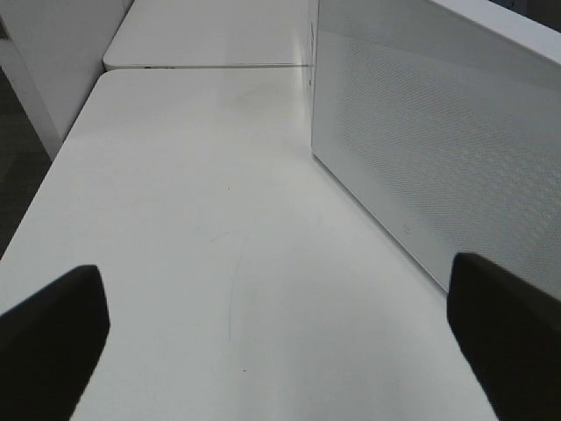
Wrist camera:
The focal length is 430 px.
Q: From the point at 289,331, how far is the point at 61,85? (Unit: inches)
A: About 18.9 inches
Q: Given the point at 358,210 and the point at 436,246, return the one closer to the camera.
A: The point at 436,246
Q: What's the distance to the point at 71,313 from the camera position? (Unit: inches)
A: About 4.0 inches
Q: what's the real distance the point at 366,46 to the point at 358,210
(Unit: inches)
A: About 7.4 inches
Q: Looking at this photo, is the point at 289,331 or the point at 61,85 farther from where the picture was taken?
A: The point at 61,85
Q: What distance separates the point at 366,46 from the camera? (Unit: inches)
A: About 15.7 inches
